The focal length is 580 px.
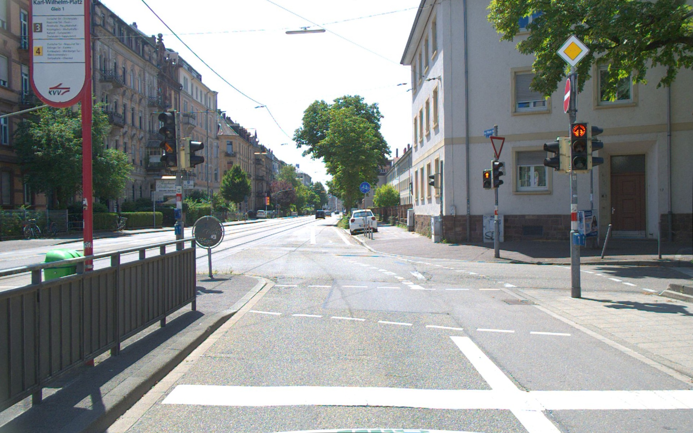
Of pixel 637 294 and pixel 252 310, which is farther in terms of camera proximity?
pixel 637 294

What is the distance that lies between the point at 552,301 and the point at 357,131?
143 feet

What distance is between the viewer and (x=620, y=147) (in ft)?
71.7

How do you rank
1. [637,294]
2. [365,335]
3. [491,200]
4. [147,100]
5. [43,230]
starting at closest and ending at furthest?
[365,335], [637,294], [491,200], [43,230], [147,100]

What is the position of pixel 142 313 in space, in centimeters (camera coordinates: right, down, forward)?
(-224, 102, 624)

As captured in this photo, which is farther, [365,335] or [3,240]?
[3,240]

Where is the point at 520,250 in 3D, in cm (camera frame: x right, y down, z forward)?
(584, 125, 2027)

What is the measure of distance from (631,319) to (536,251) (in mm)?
11875

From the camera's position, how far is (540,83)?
17.1 m

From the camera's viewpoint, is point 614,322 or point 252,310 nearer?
point 614,322

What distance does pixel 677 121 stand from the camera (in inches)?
815

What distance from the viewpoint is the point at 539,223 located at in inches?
899

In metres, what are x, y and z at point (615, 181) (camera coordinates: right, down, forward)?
(10.13, -1.15, 22.40)

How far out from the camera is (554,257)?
1833 centimetres

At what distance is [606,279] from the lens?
41.6 feet

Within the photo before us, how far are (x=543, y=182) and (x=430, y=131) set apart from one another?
6.79 metres

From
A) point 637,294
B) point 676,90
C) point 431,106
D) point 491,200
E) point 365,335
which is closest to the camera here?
point 365,335

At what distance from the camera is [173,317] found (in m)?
7.59

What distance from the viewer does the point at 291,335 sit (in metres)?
7.22

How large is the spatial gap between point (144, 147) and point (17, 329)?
62.9 metres

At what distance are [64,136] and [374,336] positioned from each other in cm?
3379

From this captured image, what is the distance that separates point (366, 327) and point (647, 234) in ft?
58.0

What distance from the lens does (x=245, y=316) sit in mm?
8540
